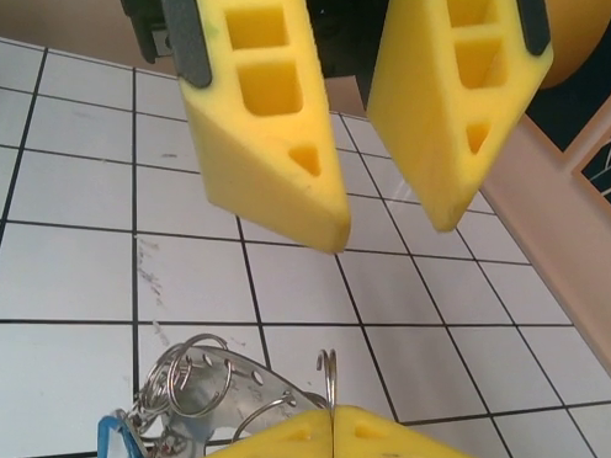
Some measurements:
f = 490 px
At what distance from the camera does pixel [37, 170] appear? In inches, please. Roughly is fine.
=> 18
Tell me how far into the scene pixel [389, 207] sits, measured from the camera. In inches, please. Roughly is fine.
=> 24
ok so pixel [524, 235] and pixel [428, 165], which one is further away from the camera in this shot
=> pixel [524, 235]
